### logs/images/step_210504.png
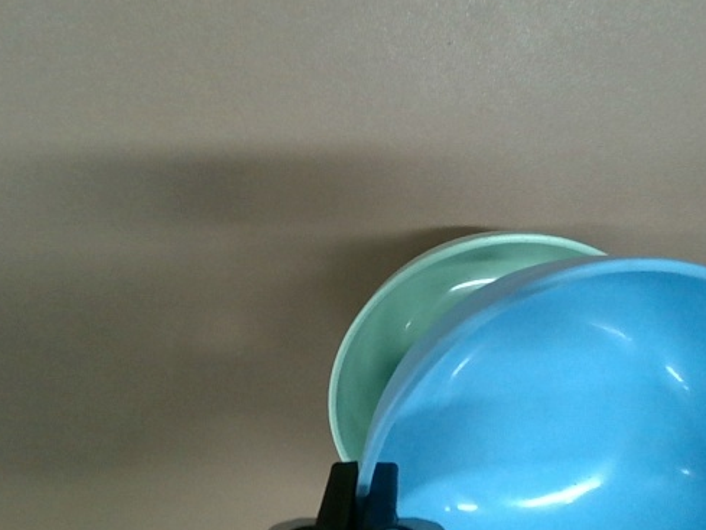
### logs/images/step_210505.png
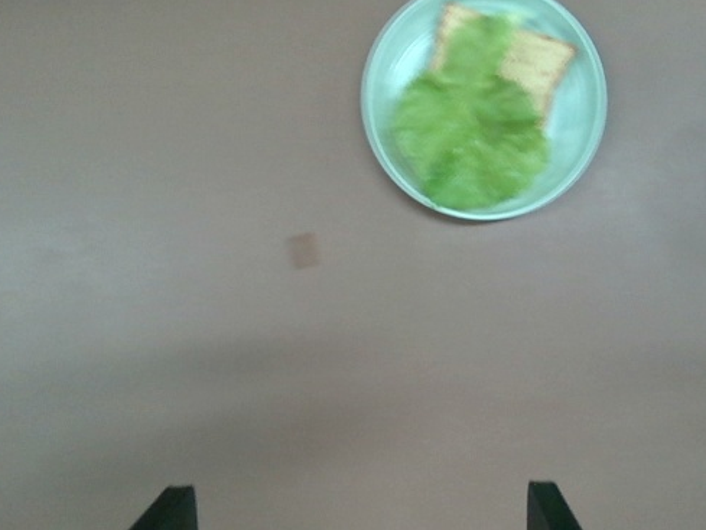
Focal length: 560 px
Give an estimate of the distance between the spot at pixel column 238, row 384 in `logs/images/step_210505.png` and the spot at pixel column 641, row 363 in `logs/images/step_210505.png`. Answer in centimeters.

35.8

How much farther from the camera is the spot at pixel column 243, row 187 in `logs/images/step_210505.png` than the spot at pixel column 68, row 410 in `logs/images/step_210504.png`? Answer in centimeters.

22.8

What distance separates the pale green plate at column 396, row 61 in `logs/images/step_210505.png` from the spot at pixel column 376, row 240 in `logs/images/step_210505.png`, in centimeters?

15.4

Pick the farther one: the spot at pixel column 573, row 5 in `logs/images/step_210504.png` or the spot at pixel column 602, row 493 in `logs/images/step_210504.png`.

spot at pixel column 573, row 5 in `logs/images/step_210504.png`

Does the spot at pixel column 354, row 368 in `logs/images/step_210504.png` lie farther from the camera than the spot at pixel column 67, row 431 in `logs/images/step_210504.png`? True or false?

false

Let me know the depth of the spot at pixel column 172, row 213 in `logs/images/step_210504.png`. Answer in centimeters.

24.4

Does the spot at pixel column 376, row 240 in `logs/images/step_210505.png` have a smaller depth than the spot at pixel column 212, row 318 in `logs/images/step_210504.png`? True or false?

false

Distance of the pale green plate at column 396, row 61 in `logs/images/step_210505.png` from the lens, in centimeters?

48.3

